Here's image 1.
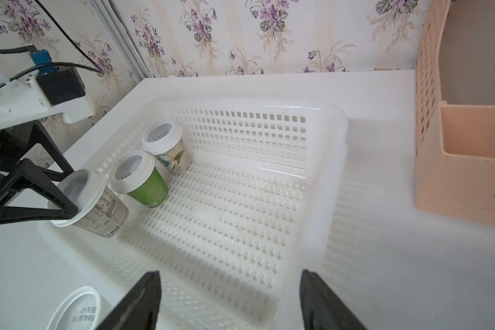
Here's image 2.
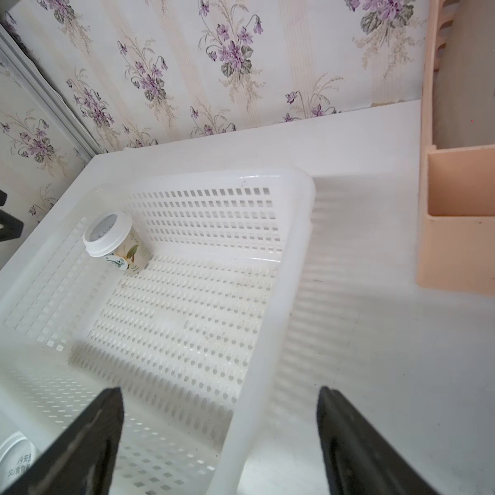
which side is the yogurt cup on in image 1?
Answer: left
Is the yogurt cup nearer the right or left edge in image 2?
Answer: left
